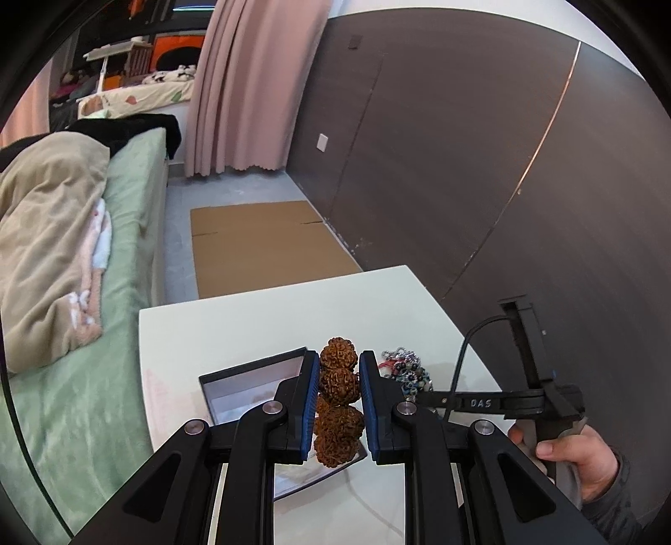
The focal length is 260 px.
Guess how far the black box at (252, 388) is from the lens. Report lengths in centimeters. Number only. -> 23.2
what depth is pixel (422, 203) at
Report lengths in centimeters. Number only. -> 80.0
I want to know how far pixel (186, 310) is from the camera. Report lengths in centimeters. Number only. -> 28.1
What's the camera depth reading for pixel (500, 200) (centimeters)? Number only. -> 56.6
Estimate how far from the lens pixel (394, 289) is. Report lengths in centimeters. Number only. -> 41.2
Which object lies further away from the lens, pixel (436, 304) or pixel (222, 304)? -> pixel (436, 304)
